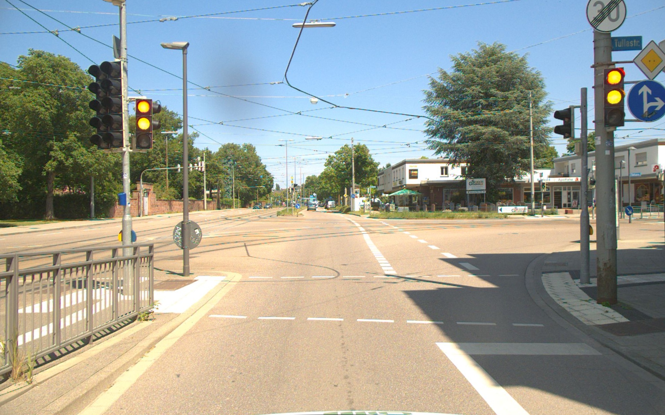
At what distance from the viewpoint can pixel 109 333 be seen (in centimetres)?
645

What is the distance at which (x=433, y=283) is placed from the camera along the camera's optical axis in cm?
1075

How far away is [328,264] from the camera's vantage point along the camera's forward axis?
46.0 ft

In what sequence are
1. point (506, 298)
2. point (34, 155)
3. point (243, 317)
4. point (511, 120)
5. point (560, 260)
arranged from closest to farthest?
point (243, 317) → point (506, 298) → point (560, 260) → point (34, 155) → point (511, 120)

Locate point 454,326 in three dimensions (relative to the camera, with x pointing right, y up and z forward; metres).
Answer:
(1.49, -1.49, 7.16)

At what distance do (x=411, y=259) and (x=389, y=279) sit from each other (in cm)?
367

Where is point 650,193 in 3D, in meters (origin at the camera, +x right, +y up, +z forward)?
(34.01, 1.08, 60.83)

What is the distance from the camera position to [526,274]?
1184 centimetres

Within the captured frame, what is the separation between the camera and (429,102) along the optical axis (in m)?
65.5

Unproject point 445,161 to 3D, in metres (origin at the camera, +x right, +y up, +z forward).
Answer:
(14.77, 5.63, 77.07)

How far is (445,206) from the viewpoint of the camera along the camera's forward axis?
59504 millimetres

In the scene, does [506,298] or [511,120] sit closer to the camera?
[506,298]

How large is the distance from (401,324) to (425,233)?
63.3 feet

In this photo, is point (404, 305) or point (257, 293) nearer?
point (404, 305)

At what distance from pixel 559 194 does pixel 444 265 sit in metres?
68.0

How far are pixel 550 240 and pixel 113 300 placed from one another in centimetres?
1804

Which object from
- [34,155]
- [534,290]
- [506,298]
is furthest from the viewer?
[34,155]

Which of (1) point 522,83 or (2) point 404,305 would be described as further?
(1) point 522,83

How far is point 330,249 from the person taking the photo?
60.3 ft

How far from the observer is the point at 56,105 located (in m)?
46.0

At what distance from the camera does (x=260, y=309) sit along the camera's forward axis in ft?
27.4

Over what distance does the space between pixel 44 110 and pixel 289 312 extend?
44.3 metres

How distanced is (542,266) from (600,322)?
6.00 meters
